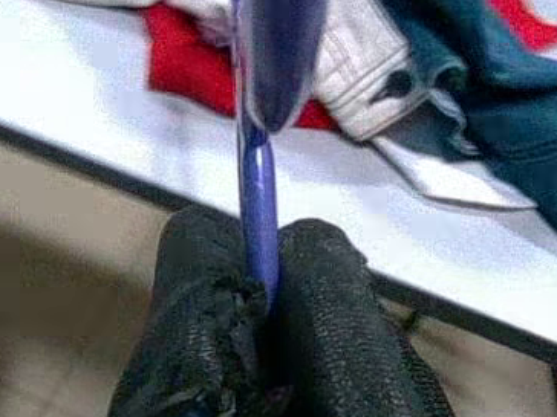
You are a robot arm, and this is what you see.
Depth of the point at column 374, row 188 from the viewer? 38.3 cm, roughly.
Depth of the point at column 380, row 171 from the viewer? 39.6 cm, roughly.
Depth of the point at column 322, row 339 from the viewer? 6.6 cm, roughly.
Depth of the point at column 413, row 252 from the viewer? 35.4 cm, roughly.
